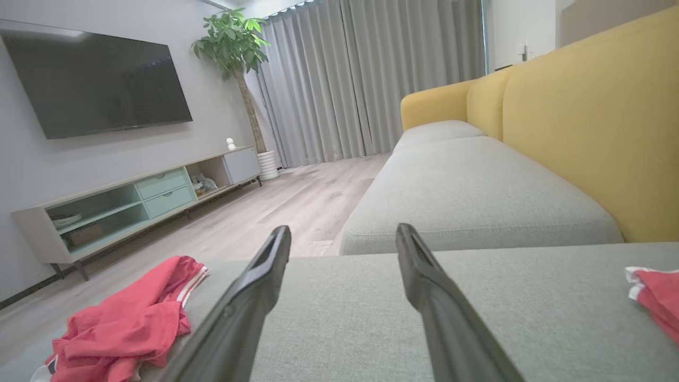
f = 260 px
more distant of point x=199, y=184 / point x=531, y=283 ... point x=199, y=184
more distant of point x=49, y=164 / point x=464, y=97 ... point x=464, y=97
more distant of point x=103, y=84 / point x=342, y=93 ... point x=342, y=93
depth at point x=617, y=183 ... 0.49 m
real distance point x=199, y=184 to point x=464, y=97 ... 2.60 m
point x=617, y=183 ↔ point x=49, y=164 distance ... 2.70 m
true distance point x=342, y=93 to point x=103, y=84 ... 2.50 m
